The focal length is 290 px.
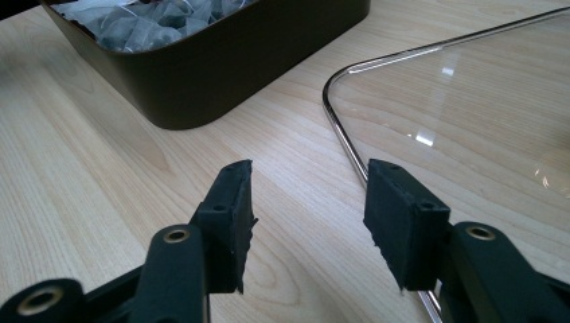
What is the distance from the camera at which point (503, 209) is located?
0.145 metres

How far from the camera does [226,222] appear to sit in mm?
70

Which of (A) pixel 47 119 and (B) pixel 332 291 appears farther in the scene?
(A) pixel 47 119

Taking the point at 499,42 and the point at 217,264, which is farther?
the point at 499,42

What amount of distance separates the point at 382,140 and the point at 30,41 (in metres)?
0.444

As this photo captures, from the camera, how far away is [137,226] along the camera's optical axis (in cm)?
16.8

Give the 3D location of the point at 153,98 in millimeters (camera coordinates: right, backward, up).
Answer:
(-86, -193, 41)

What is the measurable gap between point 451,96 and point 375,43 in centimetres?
8.7

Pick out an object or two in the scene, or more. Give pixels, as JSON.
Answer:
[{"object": "glass lid", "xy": [471, 101]}]

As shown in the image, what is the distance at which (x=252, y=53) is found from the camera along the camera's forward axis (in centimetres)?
20.8

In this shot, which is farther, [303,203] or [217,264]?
[303,203]

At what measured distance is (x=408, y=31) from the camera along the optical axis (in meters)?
0.259

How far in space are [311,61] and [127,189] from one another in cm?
17.3

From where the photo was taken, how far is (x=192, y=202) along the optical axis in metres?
0.174

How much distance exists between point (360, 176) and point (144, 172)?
0.140 meters

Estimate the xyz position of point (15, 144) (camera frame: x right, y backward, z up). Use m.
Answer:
(-0.216, -0.233, 0.013)

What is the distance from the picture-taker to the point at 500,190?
0.151 metres

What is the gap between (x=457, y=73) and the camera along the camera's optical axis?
21.3 centimetres
